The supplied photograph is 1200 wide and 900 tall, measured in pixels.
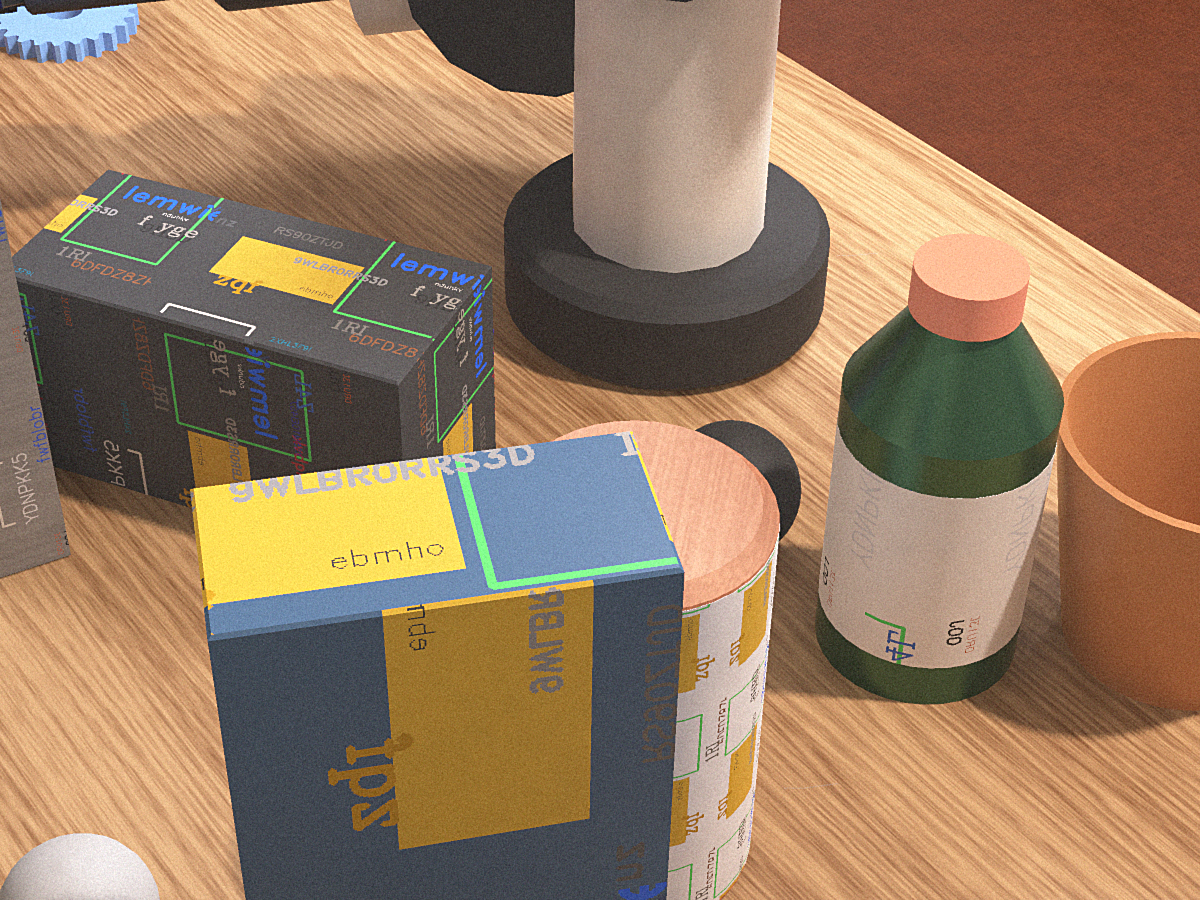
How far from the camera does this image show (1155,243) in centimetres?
223.9

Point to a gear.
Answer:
[67, 32]

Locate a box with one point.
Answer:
[246,342]

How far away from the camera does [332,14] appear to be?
2.999 feet

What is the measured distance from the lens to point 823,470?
0.686 metres

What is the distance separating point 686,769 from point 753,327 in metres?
0.234

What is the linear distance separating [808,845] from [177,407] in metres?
0.231

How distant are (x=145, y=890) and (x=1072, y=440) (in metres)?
0.271

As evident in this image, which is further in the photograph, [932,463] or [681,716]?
[932,463]

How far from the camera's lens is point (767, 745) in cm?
59.4

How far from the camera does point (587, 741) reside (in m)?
0.422

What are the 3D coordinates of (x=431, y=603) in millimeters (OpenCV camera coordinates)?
(-31, 28, 389)

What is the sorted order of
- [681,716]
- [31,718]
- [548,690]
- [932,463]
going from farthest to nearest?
1. [31,718]
2. [932,463]
3. [681,716]
4. [548,690]

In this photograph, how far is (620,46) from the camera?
26.03 inches

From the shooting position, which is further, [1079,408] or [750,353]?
[750,353]

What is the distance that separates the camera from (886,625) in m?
0.591

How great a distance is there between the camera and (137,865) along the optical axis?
1.701ft

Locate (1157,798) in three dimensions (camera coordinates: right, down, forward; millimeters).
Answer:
(153, 96, 581)

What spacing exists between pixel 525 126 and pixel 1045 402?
0.345 meters
